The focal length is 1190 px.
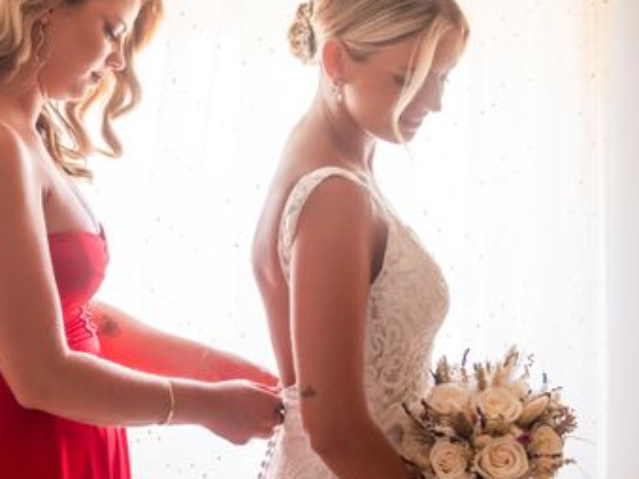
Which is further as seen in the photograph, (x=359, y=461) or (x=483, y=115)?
(x=483, y=115)

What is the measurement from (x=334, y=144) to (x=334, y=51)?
0.15 metres

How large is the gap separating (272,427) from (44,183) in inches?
22.0

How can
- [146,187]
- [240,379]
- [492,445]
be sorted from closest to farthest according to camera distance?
[492,445], [240,379], [146,187]

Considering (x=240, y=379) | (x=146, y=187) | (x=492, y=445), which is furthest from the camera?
(x=146, y=187)

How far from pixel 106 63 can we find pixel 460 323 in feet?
3.63

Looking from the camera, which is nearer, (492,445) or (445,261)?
(492,445)

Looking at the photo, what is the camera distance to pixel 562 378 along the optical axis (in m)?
2.77

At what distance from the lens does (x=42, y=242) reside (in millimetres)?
1824

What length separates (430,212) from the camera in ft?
9.08

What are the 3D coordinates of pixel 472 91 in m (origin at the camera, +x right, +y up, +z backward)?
(0.34, 0.34, -2.74)

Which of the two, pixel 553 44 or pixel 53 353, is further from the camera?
pixel 553 44

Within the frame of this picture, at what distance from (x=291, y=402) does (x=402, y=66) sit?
57 cm

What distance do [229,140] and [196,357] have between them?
1.99 feet

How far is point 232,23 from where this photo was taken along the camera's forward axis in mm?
2709

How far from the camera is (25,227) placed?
5.89 feet

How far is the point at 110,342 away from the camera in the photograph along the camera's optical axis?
2346 millimetres

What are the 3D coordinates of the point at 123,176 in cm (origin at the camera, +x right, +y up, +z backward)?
(-45, 15, -273)

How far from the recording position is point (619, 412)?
9.31ft

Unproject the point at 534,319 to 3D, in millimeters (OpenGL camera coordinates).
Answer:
(486, -182, -2766)

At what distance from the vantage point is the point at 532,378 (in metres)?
2.81

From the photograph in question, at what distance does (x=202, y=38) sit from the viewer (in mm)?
2723

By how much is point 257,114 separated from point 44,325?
1.04 meters
